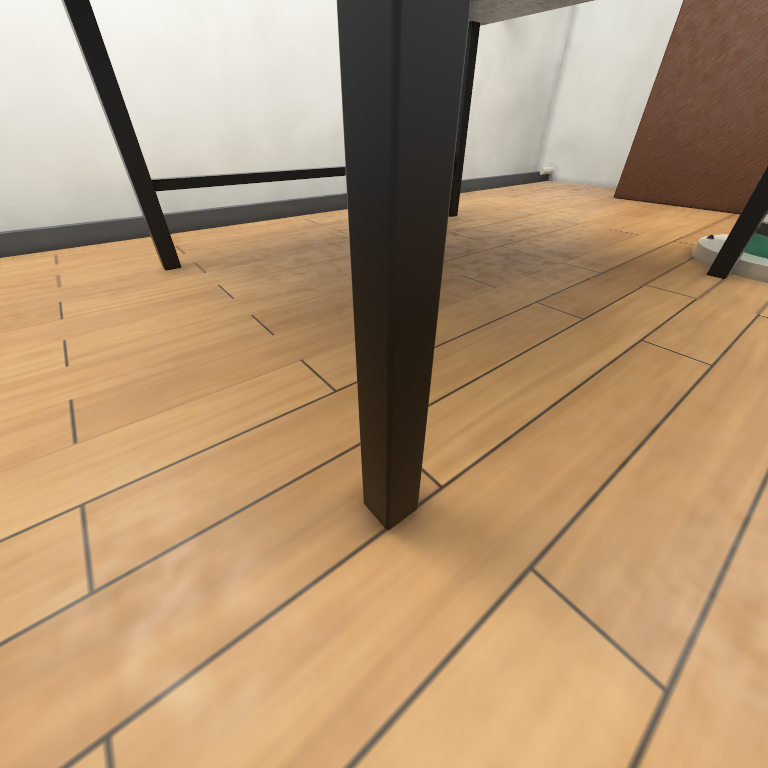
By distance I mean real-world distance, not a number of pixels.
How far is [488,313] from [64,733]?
90.9cm

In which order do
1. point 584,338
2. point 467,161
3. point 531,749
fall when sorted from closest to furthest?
point 531,749
point 584,338
point 467,161

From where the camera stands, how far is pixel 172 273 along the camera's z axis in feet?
3.605

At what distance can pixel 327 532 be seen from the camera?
402mm

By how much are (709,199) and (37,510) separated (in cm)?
294.0

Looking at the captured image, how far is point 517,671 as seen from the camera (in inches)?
11.82

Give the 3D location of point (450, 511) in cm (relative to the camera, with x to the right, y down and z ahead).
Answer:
(8.2, 15.6, 42.4)

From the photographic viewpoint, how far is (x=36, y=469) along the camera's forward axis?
1.555 feet

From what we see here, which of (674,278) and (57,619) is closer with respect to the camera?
(57,619)

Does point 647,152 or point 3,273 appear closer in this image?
point 3,273

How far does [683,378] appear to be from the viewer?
0.650m

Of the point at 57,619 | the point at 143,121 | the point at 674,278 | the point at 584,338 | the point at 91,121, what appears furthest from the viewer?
the point at 143,121

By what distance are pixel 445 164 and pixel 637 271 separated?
1237mm

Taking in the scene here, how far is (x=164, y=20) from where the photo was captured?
4.209ft

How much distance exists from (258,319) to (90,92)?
4.088 ft

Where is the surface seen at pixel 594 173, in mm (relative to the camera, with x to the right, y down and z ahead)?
(1638, -1638, 2695)

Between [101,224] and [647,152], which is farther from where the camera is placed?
[647,152]

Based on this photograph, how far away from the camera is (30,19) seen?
110.6cm

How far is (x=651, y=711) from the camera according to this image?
0.918ft

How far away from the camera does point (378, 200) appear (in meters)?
0.205

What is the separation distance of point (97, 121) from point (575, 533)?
1.954 metres

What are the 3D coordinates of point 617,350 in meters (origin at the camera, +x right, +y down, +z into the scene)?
(0.492, -0.071, 0.730)

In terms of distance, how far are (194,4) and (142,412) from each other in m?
1.689
